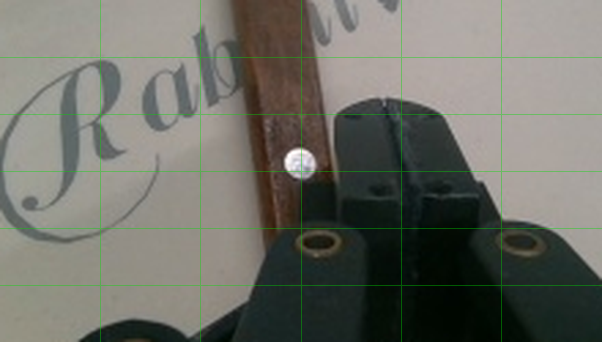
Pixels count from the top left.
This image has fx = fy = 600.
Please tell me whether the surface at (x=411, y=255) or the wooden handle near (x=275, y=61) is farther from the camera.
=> the wooden handle near (x=275, y=61)
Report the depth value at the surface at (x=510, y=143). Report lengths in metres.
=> 0.132 meters
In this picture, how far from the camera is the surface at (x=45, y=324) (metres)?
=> 0.101 meters
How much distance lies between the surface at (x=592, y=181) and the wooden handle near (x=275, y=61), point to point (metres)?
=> 0.078 meters
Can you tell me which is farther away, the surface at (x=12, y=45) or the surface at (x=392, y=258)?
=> the surface at (x=12, y=45)
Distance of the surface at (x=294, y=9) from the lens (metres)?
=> 0.118 meters
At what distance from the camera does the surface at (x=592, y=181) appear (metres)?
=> 0.133 meters
